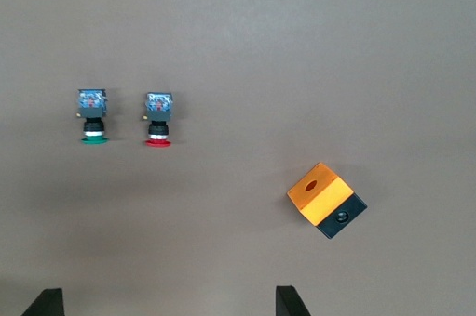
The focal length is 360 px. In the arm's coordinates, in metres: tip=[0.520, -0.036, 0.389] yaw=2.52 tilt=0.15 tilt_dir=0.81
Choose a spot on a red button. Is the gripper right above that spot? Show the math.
Red button: pixel (159, 116)
Where the gripper would land: (189, 133)
Offset right in the image ≈ -0.040 m
Offset up in the image ≈ 0.030 m
Image right, in the arm's axes = (cos(yaw), sin(yaw)) = (cos(2.52), sin(2.52)) = (-0.813, 0.582)
Image up, in the arm's axes = (-sin(yaw), cos(yaw)) = (-0.582, -0.813)
Move = offset right × image right + offset up × image up = -0.040 × (-0.813, 0.582) + 0.030 × (-0.582, -0.813) = (0.015, -0.048) m
New position = tip + move = (0.520, -0.036) + (0.015, -0.048) = (0.535, -0.084) m
Distance to move = √(0.015² + (-0.048)²) = 0.050 m
Lined up (within 0.02 m)? 0.050 ≥ 0.02, so no
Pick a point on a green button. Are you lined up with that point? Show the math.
Green button: pixel (92, 114)
Where the gripper would land: (189, 133)
Offset right in the image ≈ -0.134 m
Offset up in the image ≈ 0.034 m
Image right, in the arm's axes = (cos(yaw), sin(yaw)) = (cos(2.52), sin(2.52)) = (-0.813, 0.582)
Image up, in the arm's axes = (-sin(yaw), cos(yaw)) = (-0.582, -0.813)
Move = offset right × image right + offset up × image up = -0.134 × (-0.813, 0.582) + 0.034 × (-0.582, -0.813) = (0.089, -0.106) m
New position = tip + move = (0.520, -0.036) + (0.089, -0.106) = (0.609, -0.142) m
Distance to move = √(0.089² + (-0.106)²) = 0.138 m
Lined up (within 0.02 m)? 0.138 ≥ 0.02, so no
